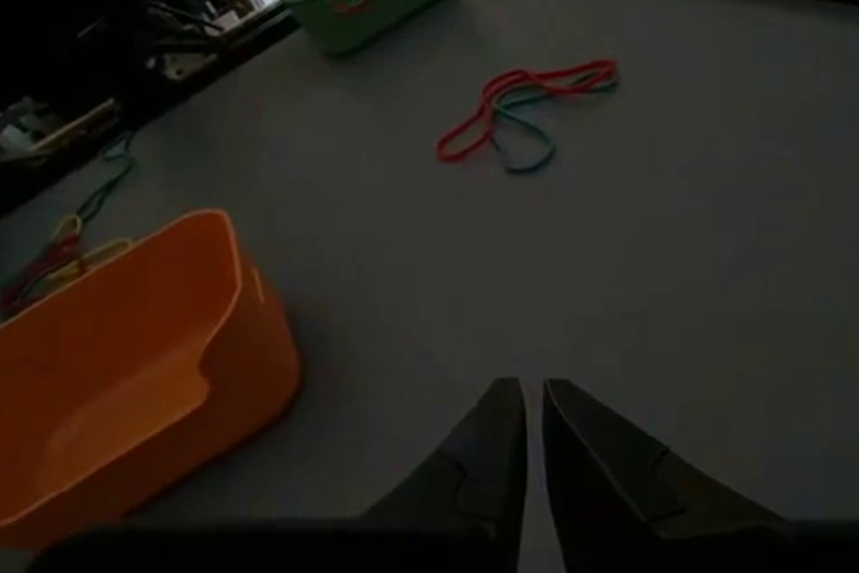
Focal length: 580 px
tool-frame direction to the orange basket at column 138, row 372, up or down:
Down.
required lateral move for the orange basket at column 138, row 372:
Left.
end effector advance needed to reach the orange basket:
17.3 cm.
